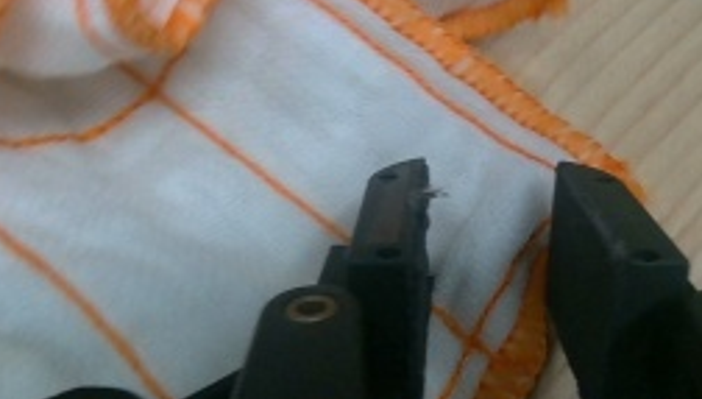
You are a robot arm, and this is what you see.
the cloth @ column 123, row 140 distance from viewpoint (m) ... 0.113
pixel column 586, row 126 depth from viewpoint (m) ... 0.121
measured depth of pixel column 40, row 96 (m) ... 0.118
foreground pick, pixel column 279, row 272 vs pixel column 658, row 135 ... pixel column 279, row 272
